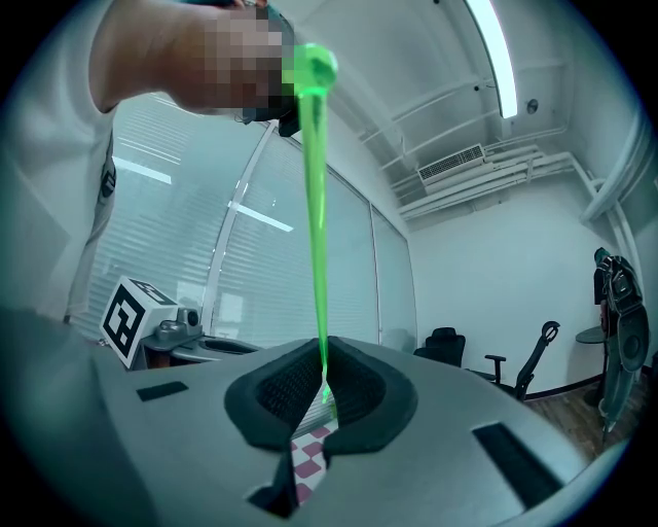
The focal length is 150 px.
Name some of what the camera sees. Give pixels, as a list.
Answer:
- stick (314, 217)

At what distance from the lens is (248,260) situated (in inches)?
22.07

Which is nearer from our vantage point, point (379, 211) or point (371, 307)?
point (371, 307)

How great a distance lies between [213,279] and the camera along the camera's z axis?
0.456 m

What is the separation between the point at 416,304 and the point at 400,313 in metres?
0.788

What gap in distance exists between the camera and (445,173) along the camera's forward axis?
1.523 m

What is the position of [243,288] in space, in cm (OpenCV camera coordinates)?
(-30.8, 10.6, 52.3)

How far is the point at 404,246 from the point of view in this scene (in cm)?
200.0

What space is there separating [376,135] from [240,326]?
2.537 m

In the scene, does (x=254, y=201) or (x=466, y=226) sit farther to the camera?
(x=466, y=226)

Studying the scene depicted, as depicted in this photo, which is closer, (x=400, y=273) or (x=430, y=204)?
(x=400, y=273)

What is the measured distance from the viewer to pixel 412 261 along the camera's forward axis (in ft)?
6.933

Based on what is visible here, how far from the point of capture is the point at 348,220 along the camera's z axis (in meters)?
1.131

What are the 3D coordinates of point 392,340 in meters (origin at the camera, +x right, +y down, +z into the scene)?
(0.551, 0.689, 1.195)

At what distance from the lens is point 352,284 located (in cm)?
97.7

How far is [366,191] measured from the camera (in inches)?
58.97

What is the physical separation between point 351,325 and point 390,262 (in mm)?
854

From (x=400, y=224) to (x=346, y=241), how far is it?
4.581ft
